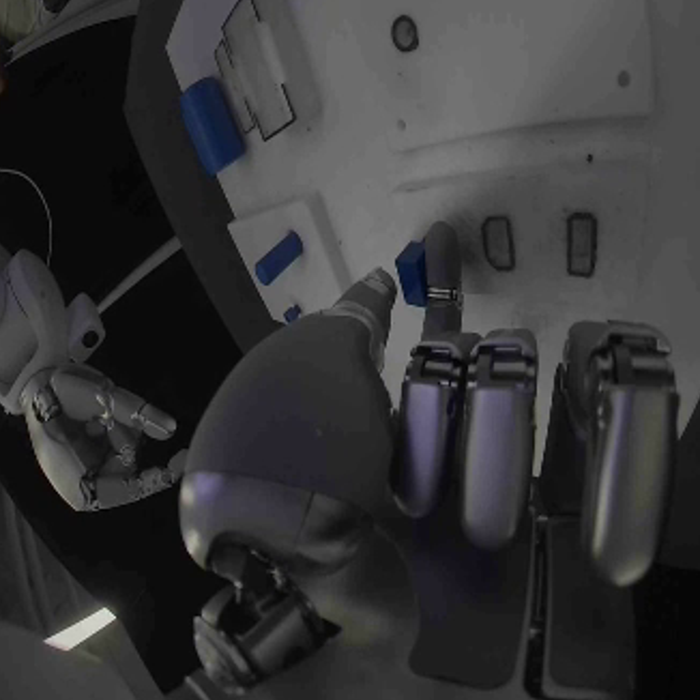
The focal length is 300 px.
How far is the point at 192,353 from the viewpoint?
58.74 inches

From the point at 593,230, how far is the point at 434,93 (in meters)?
0.078

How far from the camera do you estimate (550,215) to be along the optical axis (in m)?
0.093

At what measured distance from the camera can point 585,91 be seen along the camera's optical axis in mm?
59

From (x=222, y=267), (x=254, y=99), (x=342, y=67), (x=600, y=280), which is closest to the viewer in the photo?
(x=600, y=280)

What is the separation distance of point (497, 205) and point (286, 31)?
13.3 cm

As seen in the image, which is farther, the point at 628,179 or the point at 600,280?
the point at 600,280

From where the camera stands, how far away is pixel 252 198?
0.815 ft

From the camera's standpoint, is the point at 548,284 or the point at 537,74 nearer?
the point at 537,74

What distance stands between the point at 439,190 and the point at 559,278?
6.4 centimetres

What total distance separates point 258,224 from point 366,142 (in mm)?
134

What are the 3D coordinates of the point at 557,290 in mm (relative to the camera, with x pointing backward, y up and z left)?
(-110, 19, -93)

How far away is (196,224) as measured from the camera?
421 mm

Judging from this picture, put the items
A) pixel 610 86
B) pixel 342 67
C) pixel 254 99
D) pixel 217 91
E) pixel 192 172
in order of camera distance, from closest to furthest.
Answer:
pixel 610 86 → pixel 342 67 → pixel 254 99 → pixel 217 91 → pixel 192 172

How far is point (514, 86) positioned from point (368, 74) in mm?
67

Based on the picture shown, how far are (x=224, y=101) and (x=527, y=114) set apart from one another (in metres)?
0.215

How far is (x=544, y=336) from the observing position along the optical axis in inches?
5.36

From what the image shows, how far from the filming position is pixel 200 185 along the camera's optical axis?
33.6 centimetres

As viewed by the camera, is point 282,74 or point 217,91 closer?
point 282,74

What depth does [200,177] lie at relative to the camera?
1.058ft

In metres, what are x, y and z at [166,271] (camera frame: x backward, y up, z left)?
(-1.344, 0.297, 0.963)

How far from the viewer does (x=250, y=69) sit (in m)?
0.137

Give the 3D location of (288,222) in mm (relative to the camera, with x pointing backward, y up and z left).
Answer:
(-210, 76, 47)
